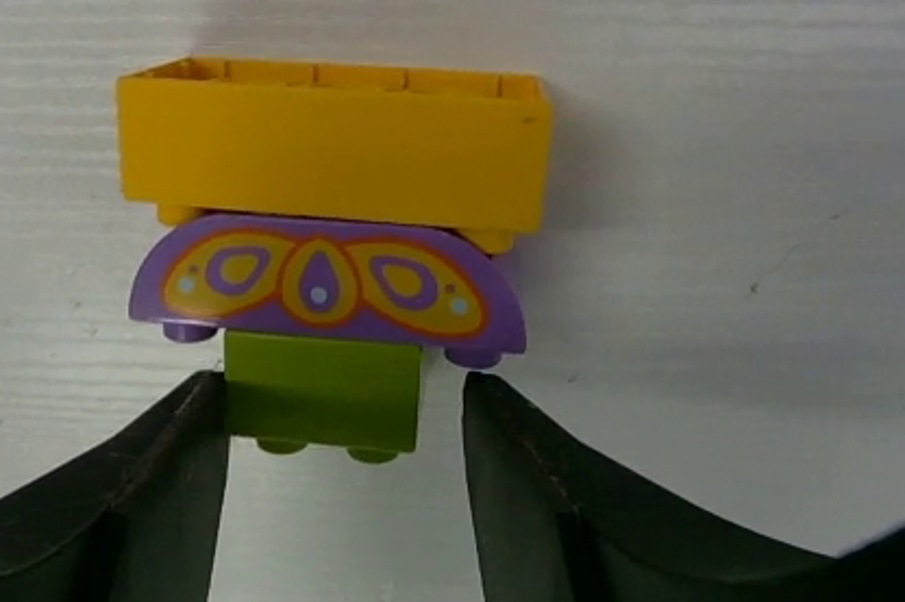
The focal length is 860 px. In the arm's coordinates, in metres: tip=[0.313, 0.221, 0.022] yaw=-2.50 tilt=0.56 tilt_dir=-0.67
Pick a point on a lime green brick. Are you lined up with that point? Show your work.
Lime green brick: at (299, 390)
Where the gripper would land: (342, 392)
Gap right in the picture ≈ -0.005 m
Gap up in the picture ≈ 0.005 m
Picture right, in the arm's axes = (cos(yaw), sin(yaw)) = (cos(-2.50), sin(-2.50)) = (-0.801, -0.598)
Picture up, in the arm's axes = (-sin(yaw), cos(yaw)) = (0.598, -0.801)
Move = gap right × picture right + gap up × picture up = -0.005 × (-0.801, -0.598) + 0.005 × (0.598, -0.801) = (0.007, -0.001) m
Goal = tip + move = (0.313, 0.221) + (0.007, -0.001) = (0.320, 0.220) m
Distance to move = √(0.007² + (-0.001)²) = 0.007 m
Lined up (within 0.02 m)? 0.007 < 0.02, so yes
